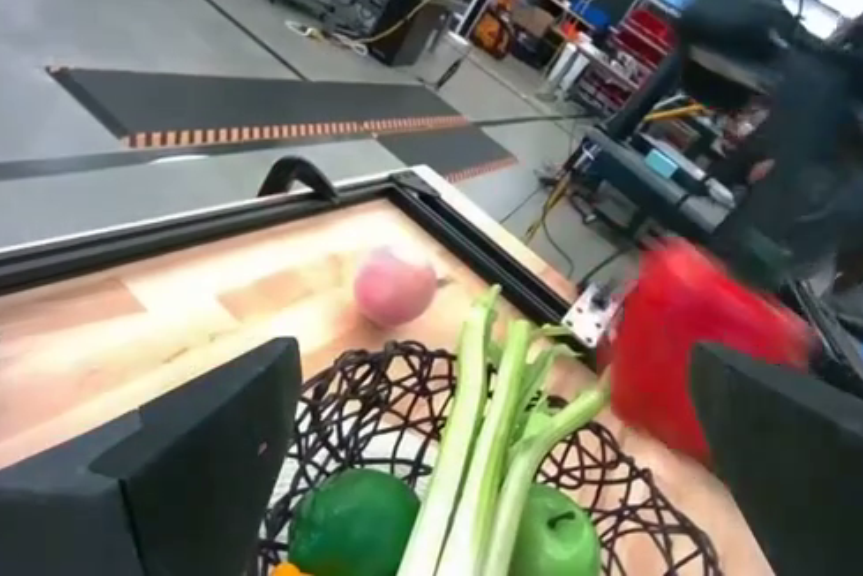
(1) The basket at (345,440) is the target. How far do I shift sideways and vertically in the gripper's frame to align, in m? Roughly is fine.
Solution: The sideways and vertical offset from the gripper's axis to the basket at (345,440) is 0.08m to the left and 0.18m down.
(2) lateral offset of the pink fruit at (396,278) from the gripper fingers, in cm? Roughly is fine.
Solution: Lining my fingers up with the pink fruit at (396,278) takes a sideways move of 6cm to the left.
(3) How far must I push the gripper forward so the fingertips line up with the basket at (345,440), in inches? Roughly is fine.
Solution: In the pointing direction, the distance still to close between the jaws and the basket at (345,440) is 8in.
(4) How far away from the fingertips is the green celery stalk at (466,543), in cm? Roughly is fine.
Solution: The green celery stalk at (466,543) lies roughly 20cm from the fingertips.
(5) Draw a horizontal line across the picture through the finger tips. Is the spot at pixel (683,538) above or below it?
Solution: In the picture, the spot at pixel (683,538) is below the finger tips.
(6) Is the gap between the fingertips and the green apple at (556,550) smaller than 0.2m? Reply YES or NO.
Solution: NO
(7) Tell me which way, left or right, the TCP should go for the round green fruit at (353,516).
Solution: From the hand's current position, the round green fruit at (353,516) is to the left.
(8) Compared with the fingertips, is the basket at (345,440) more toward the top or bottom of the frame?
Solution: The basket at (345,440) is nearer the bottom of the frame than the fingertips.
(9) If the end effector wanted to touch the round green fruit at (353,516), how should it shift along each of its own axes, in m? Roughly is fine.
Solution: Measured from the fingertips in the gripper's frame, the round green fruit at (353,516) lies 0.06m to the left, 0.17m down and 0.13m forward.
